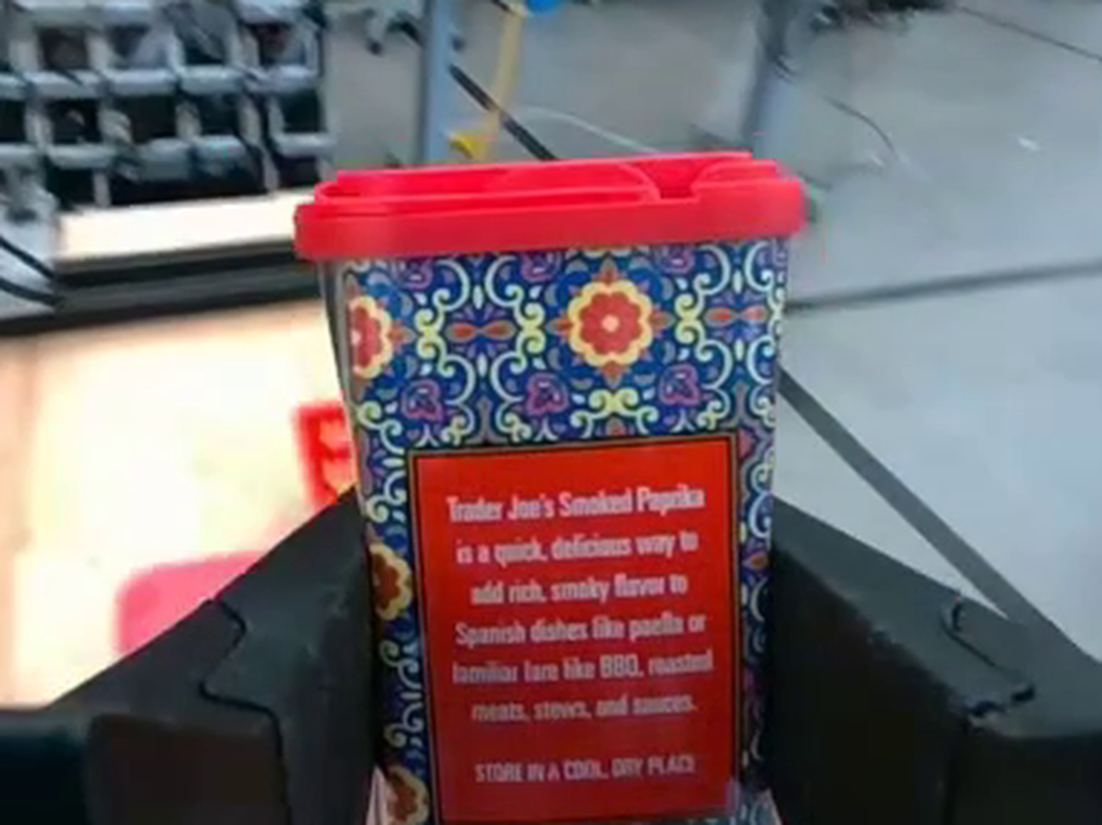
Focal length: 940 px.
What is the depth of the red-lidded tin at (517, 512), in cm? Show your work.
Real size ≈ 3.7 cm
Opposite edges: (364, 512), (768, 512)
Apparent size = 768 - 364 = 404 px
Depth = focal length · real size / apparent size = 940 · 3.7 / 404 = 8.6 cm
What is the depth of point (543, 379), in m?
0.08
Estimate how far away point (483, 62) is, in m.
3.72
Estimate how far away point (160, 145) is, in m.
2.15
